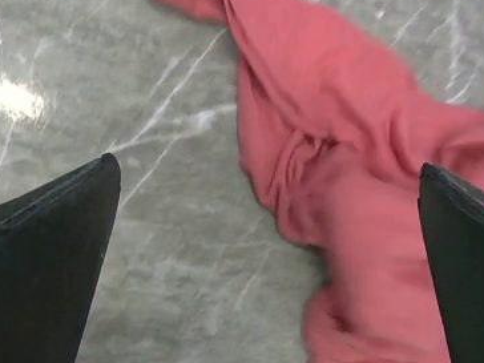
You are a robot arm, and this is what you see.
left or right of the gripper, the red cloth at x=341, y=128?
Right

How far to go forward till I'm level with the red cloth? A rough figure will do. Write numbers in words.
Fifteen centimetres

